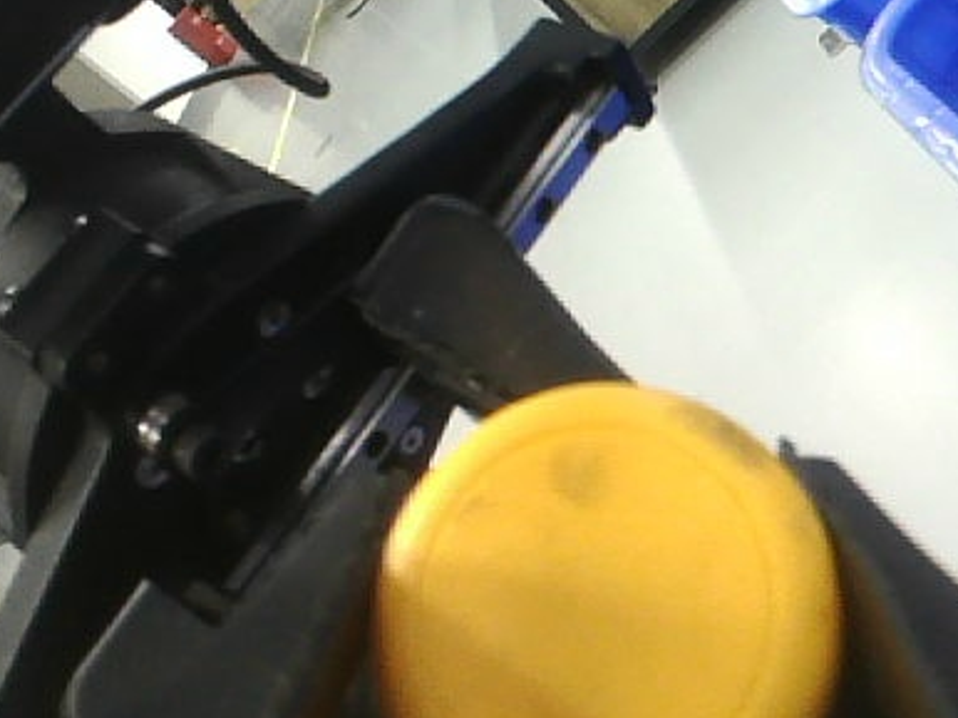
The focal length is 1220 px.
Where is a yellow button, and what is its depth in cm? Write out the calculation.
Location: (609, 617)
Edge pixels: (378, 614), (840, 614)
Span in the image = 840 - 378 = 462 px
Physical span ~ 3.5 cm
Distance = focal length * physical span / span in the image = 1220 * 3.5 / 462 = 9.2 cm
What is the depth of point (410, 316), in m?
0.169
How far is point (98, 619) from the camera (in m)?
0.165
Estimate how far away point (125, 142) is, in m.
0.200
